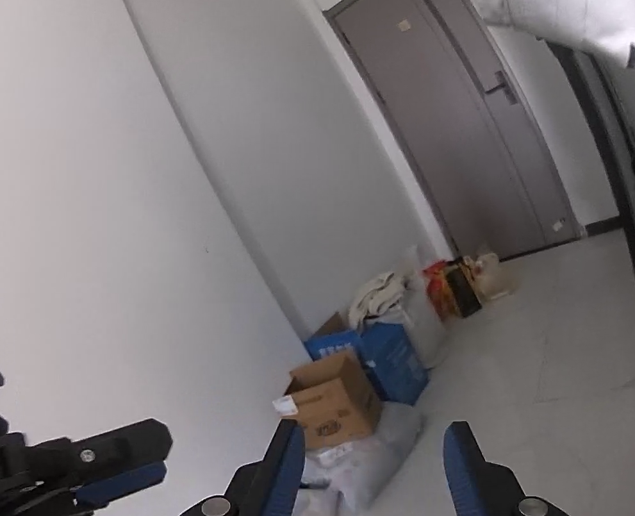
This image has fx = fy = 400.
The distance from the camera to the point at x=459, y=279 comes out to one hundred eighty-one centimetres.
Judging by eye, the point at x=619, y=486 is fifty-five centimetres from the camera.
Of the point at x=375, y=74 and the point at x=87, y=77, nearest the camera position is the point at x=87, y=77.
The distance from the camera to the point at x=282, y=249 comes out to one hundred fifty-three centimetres.
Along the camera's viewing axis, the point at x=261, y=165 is one hundred sixty centimetres out.
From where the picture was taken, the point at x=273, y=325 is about one hundred thirty-five centimetres away.
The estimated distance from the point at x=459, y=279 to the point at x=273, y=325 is ninety-six centimetres.
